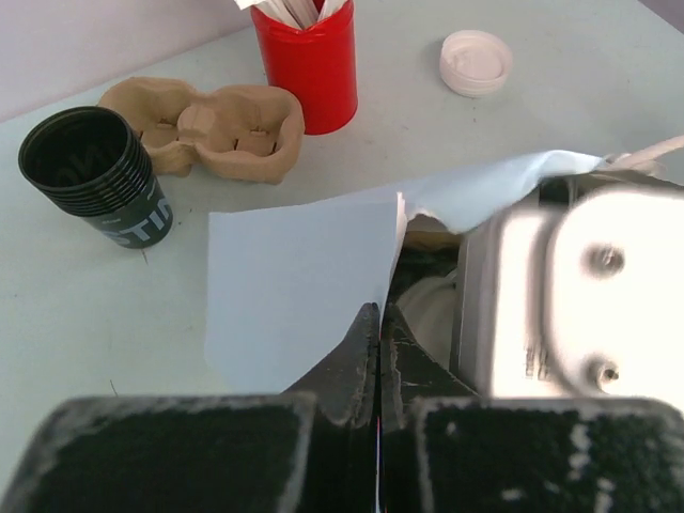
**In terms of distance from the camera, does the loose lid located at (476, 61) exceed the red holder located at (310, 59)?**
Yep.

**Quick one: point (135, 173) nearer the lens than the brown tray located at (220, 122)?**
Yep.

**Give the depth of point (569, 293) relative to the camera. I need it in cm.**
8.0

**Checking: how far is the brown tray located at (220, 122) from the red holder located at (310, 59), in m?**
0.119

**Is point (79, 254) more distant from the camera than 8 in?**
Yep.

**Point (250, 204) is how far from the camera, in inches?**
20.7

